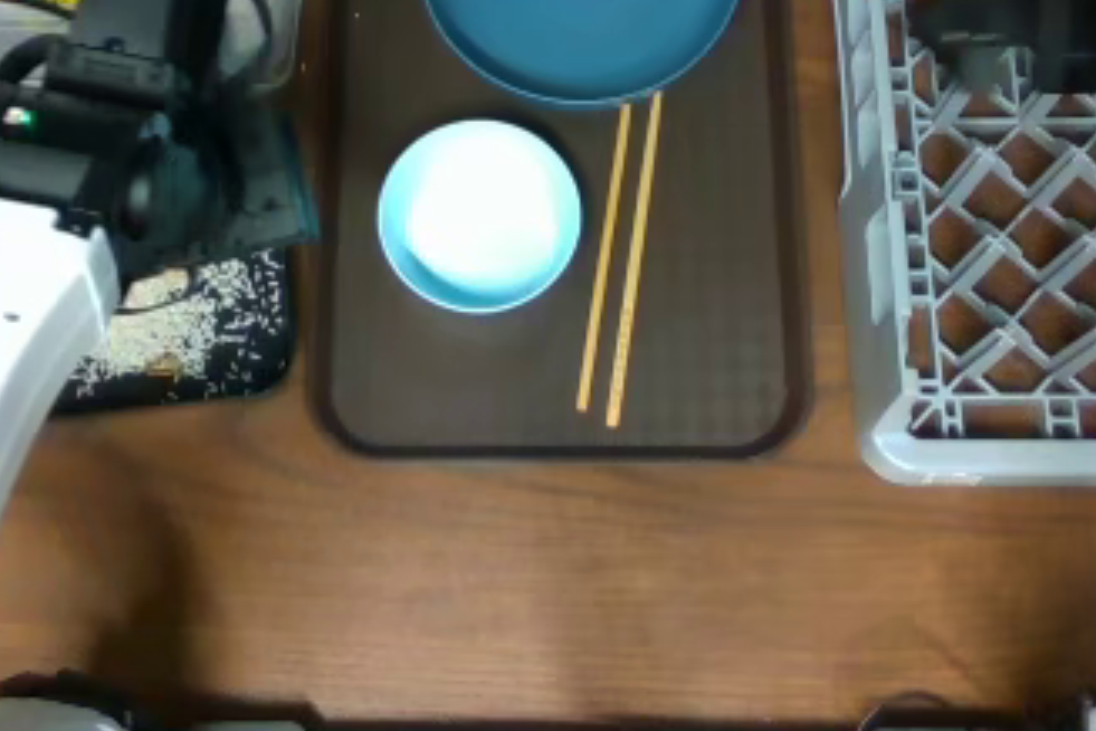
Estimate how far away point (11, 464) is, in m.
0.497
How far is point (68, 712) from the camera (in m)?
0.682
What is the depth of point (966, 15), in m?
0.650
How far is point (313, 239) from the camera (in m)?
0.725
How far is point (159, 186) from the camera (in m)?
0.555
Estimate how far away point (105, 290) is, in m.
0.532
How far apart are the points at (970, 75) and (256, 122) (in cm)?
31.9
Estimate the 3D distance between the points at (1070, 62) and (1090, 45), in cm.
1.3
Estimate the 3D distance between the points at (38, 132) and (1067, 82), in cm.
41.5
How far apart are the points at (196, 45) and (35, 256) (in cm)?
14.5
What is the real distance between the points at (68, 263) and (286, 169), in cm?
21.0
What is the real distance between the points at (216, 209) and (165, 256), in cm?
5.7
